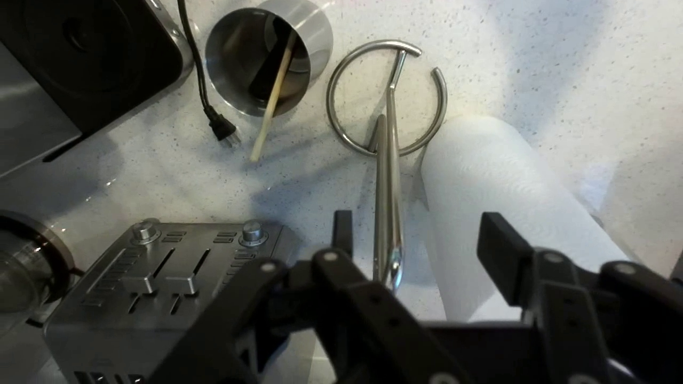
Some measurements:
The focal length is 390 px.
farther of the spot at column 642, row 169 and the spot at column 668, row 301: The spot at column 642, row 169
farther one between the spot at column 578, row 232 and the spot at column 320, row 102: The spot at column 320, row 102
the spot at column 302, row 170 z distance from camera: 0.520 metres
